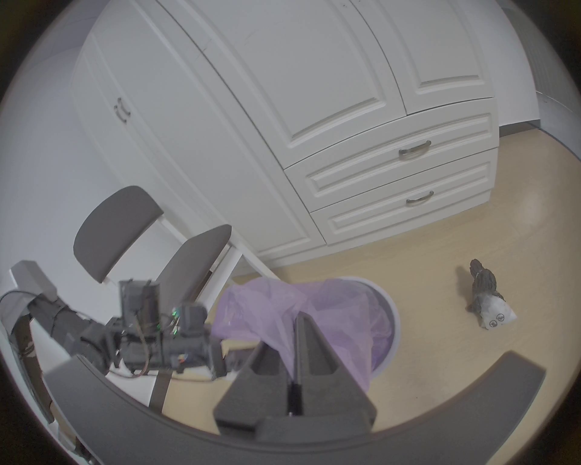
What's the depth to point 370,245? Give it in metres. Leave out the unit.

0.632

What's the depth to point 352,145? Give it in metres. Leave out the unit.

0.384

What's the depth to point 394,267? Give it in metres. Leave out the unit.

0.508

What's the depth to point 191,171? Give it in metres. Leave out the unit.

0.498

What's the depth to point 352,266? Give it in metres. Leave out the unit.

0.615

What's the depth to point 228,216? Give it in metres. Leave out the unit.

0.628

